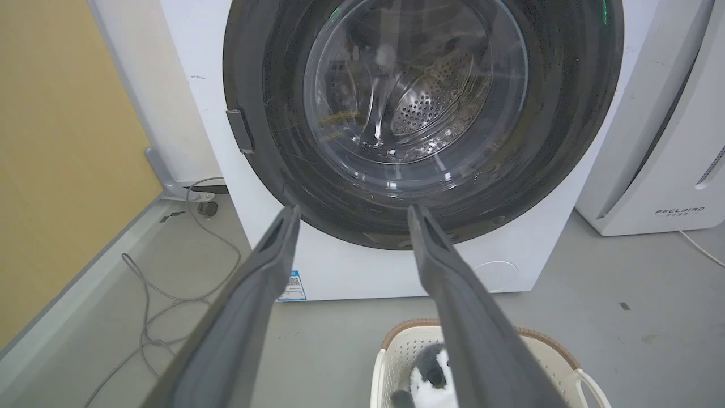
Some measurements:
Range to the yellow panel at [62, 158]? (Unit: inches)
27 inches
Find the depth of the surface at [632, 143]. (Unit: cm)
64 centimetres
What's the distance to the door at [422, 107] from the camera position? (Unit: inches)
17 inches
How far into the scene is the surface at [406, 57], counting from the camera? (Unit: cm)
38 centimetres
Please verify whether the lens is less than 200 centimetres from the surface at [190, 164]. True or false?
true
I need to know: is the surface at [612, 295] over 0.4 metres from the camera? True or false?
true
